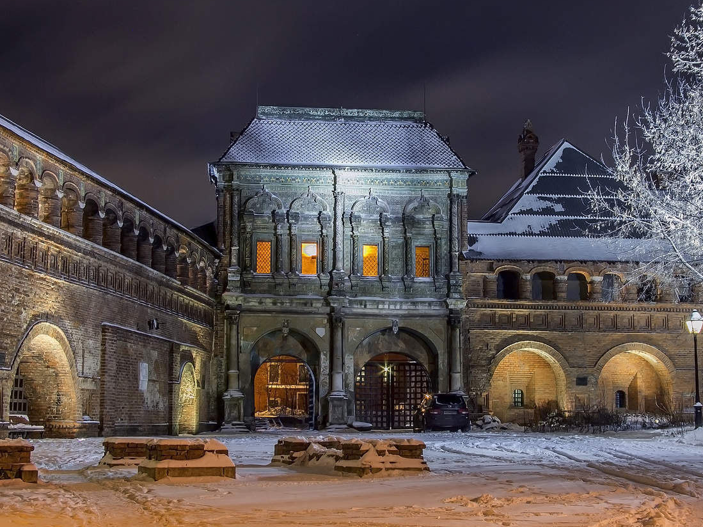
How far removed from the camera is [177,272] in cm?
3032

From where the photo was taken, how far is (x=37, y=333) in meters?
21.0

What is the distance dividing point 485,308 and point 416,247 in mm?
3490

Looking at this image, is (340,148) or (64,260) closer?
(64,260)

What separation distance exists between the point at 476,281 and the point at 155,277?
45.1 ft

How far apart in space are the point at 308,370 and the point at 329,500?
84.3 feet

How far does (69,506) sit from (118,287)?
52.6 feet

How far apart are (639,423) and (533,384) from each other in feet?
21.7

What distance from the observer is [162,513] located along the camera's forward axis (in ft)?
29.8

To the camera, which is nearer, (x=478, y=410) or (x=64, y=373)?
(x=64, y=373)

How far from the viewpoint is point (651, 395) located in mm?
37882

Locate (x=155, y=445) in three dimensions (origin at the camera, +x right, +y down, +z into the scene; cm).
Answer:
(-265, 246, 1289)

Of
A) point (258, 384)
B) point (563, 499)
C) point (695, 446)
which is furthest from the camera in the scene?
point (258, 384)

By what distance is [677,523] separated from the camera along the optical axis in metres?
8.89

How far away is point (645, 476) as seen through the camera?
43.9 ft

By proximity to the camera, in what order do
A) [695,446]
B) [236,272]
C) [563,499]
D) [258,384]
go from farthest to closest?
[258,384]
[236,272]
[695,446]
[563,499]

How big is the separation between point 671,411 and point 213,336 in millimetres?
16110

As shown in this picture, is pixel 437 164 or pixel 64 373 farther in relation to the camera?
pixel 437 164

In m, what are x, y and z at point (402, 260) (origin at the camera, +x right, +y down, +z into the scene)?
(1.92, -0.11, 35.76)

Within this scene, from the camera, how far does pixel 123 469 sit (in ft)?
45.3

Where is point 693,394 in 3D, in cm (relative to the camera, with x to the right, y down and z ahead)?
(1295, 498, 3590)

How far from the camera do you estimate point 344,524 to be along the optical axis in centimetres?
847

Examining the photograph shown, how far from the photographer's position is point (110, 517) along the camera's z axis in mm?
8869
